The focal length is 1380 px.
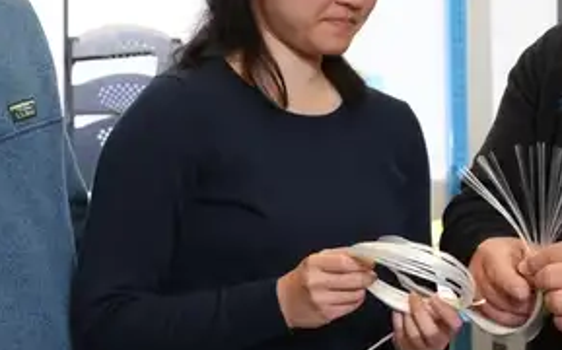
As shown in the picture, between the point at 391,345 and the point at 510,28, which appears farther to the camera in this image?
the point at 510,28

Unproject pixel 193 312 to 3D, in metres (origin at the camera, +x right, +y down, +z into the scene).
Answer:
(-0.09, 0.14, 1.42)

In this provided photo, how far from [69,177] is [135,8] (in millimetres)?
2722

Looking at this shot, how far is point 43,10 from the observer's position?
427 cm

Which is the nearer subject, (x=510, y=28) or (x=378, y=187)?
(x=378, y=187)

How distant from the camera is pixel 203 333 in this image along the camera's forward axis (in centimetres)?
141

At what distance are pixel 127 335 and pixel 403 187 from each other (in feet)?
1.33

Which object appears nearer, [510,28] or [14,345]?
[14,345]

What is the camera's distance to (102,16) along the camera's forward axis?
4.29 meters

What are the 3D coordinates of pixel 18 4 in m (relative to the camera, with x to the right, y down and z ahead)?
(-0.31, -0.20, 1.64)

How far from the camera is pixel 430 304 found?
4.81 ft

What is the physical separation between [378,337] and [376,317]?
0.02 meters

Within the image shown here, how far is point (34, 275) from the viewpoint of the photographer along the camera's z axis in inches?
56.5

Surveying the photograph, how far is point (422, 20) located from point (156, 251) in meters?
3.07

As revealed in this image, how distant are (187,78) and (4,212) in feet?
0.90

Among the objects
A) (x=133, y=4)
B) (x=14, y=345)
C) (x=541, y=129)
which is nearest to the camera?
(x=14, y=345)

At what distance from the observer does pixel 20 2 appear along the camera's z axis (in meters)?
1.65

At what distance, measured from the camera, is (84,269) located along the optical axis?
1.48m

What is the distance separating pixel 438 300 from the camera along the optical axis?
4.79 ft

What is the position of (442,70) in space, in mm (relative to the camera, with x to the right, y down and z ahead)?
(519, -334, 4430)

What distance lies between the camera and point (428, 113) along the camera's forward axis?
445 centimetres

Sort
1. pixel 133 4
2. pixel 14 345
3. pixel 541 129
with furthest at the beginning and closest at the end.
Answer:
pixel 133 4, pixel 541 129, pixel 14 345

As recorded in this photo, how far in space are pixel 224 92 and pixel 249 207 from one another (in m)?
0.14
